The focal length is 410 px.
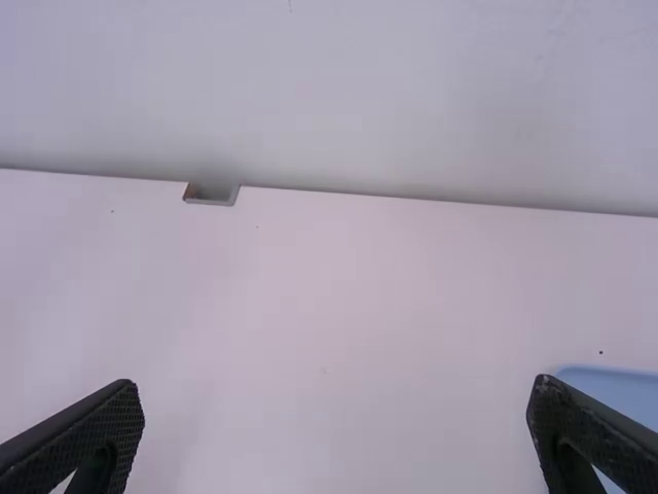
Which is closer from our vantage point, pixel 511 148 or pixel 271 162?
pixel 511 148

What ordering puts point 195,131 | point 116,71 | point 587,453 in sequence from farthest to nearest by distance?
point 195,131, point 116,71, point 587,453

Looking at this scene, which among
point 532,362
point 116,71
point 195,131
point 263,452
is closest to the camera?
point 263,452

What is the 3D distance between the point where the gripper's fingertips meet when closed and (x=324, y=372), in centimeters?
27.7

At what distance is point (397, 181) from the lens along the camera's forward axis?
473 mm

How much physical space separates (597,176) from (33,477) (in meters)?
0.50

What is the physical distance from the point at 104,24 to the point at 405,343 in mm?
395

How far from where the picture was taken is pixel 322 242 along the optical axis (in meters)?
0.44

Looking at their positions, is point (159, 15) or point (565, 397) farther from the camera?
point (159, 15)

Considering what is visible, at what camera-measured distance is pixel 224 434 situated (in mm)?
336

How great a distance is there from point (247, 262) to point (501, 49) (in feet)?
1.00

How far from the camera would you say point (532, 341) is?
36.9cm

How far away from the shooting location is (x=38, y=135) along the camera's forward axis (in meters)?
0.49

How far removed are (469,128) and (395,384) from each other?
0.835 feet

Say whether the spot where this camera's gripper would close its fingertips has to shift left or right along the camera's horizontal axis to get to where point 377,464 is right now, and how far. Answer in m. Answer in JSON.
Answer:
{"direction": "right", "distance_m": 0.037}

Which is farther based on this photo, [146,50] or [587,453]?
[146,50]

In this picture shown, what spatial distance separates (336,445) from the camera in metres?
0.33

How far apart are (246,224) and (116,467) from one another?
38.2 cm

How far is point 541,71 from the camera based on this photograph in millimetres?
337

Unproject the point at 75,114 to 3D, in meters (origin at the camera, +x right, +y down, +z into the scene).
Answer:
(-0.290, -0.156, 0.454)

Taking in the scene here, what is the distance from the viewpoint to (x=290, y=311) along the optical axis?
15.56 inches

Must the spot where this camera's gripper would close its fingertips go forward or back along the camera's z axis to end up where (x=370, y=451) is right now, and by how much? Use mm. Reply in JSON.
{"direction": "forward", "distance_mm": 230}

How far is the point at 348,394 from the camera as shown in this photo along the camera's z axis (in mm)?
350

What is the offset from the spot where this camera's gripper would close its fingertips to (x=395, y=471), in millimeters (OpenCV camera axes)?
(51, 139, 222)

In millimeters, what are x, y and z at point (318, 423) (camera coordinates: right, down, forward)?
(-10, 144, 338)

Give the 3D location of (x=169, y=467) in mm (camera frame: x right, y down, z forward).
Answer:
(-131, 175, 324)

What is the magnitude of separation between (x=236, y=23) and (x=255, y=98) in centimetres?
7.5
